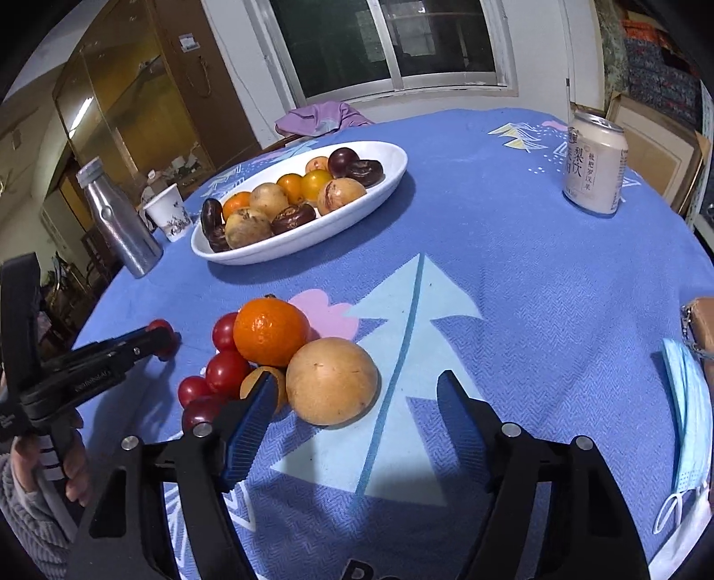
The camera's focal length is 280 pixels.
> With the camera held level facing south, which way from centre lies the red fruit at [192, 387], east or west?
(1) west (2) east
2
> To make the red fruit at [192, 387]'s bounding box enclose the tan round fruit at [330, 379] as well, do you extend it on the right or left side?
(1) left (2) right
2
